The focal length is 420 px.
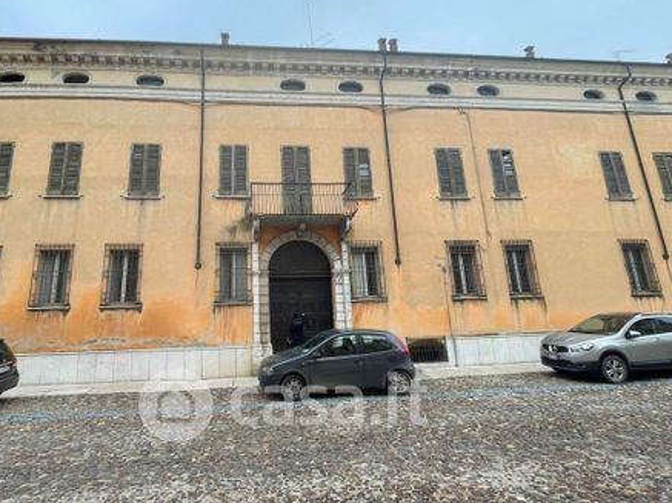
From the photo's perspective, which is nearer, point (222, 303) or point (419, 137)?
point (222, 303)

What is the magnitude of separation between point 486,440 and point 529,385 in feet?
16.3

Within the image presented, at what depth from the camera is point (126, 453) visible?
6209 millimetres

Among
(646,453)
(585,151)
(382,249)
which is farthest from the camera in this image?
(585,151)

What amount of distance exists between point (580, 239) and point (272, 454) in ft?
47.0

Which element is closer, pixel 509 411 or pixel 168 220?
pixel 509 411

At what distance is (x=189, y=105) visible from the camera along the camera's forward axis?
45.4 feet

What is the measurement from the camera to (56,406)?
917 centimetres

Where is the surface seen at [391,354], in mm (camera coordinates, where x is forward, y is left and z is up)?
(10319, -1217, -2375)

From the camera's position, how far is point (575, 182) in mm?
16712

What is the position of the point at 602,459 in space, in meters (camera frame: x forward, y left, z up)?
(6.24, -3.41, -2.67)

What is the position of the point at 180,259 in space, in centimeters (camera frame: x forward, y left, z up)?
(1292, 506, -22)

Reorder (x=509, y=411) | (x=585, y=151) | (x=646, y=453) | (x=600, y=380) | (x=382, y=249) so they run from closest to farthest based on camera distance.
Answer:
(x=646, y=453) → (x=509, y=411) → (x=600, y=380) → (x=382, y=249) → (x=585, y=151)

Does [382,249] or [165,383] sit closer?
[165,383]

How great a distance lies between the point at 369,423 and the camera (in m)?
7.76

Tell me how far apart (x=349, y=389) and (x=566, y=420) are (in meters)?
4.32

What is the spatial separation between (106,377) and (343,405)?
7.39m

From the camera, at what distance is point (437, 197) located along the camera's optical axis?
15.3m

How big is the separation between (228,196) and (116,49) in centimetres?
663

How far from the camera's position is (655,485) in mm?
5488

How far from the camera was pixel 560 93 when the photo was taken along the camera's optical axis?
57.2 ft

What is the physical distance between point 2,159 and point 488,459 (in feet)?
50.8

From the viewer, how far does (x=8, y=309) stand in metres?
11.5
